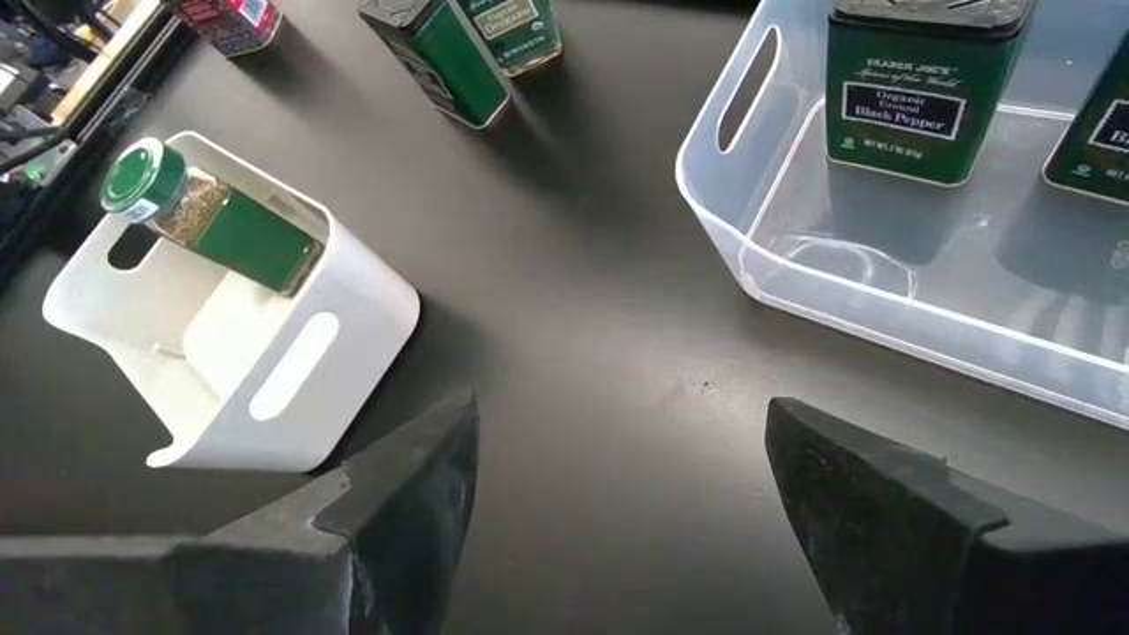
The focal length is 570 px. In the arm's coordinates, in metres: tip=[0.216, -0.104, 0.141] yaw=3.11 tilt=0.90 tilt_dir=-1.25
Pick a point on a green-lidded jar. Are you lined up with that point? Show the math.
Green-lidded jar: pixel (163, 193)
Going straight down, the gripper lands at: (737, 511)
Gap right in the picture ≈ -0.248 m
Gap up in the picture ≈ 0.151 m
Picture right, in the arm's axes = (cos(yaw), sin(yaw)) = (cos(3.11), sin(3.11)) = (-1.000, 0.032)
Picture up, in the arm's axes = (-sin(yaw), cos(yaw)) = (-0.032, -1.000)
Move = gap right * picture right + gap up * picture up = -0.248 * (-1.000, 0.032) + 0.151 * (-0.032, -1.000) = (0.243, -0.159) m
Goal = tip + move = (0.216, -0.104) + (0.243, -0.159) = (0.459, -0.263) m
Length of the move = sqrt(0.243^2 + (-0.159)^2) = 0.290 m
Lined up (within 0.02 m)? 0.290 >= 0.02, so no
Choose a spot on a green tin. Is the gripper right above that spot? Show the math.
Green tin: pixel (923, 53)
Going straight down, the gripper lands at: (737, 511)
Gap right in the picture ≈ 0.089 m
Gap up in the picture ≈ 0.134 m
Picture right, in the arm's axes = (cos(yaw), sin(yaw)) = (cos(3.11), sin(3.11)) = (-1.000, 0.032)
Picture up, in the arm's axes = (-sin(yaw), cos(yaw)) = (-0.032, -1.000)
Move = gap right * picture right + gap up * picture up = 0.089 * (-1.000, 0.032) + 0.134 * (-0.032, -1.000) = (-0.093, -0.131) m
Goal = tip + move = (0.216, -0.104) + (-0.093, -0.131) = (0.123, -0.235) m
Length of the move = sqrt((-0.093)^2 + (-0.131)^2) = 0.161 m
Lined up (within 0.02 m)? 0.161 >= 0.02, so no
